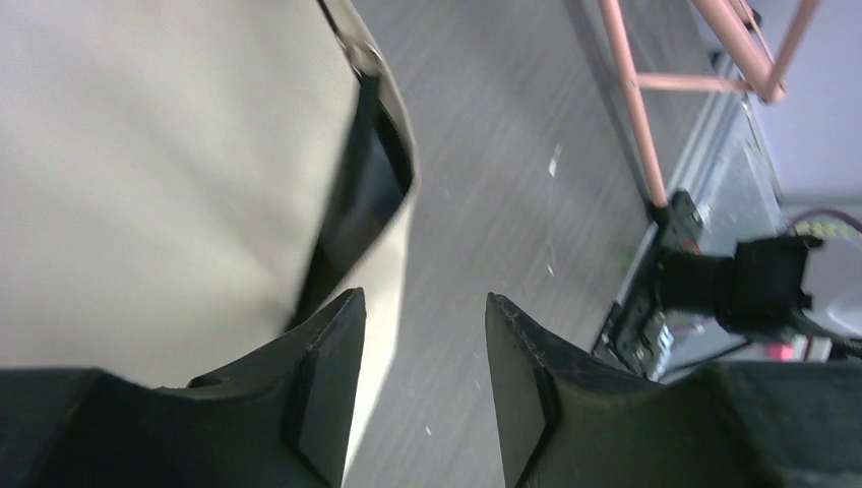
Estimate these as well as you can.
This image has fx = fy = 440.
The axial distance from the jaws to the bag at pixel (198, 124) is 9.3 centimeters.
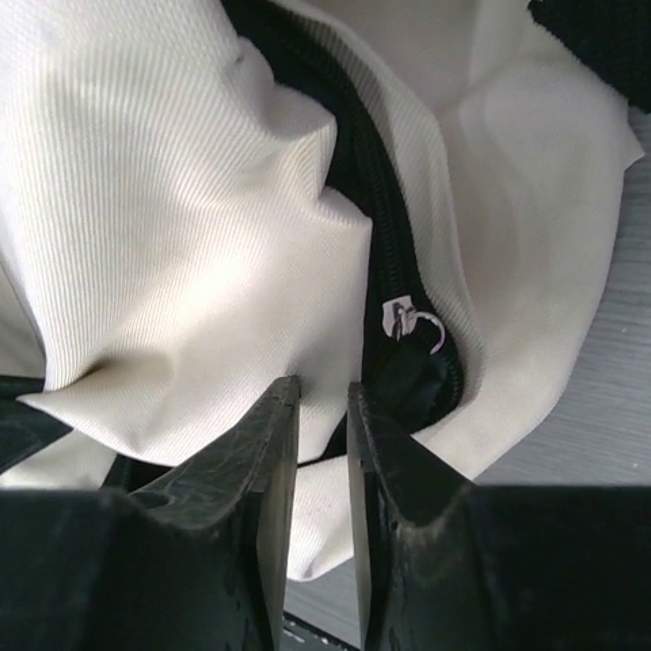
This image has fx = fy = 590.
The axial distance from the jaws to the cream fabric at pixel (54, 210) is 1.9 centimeters.
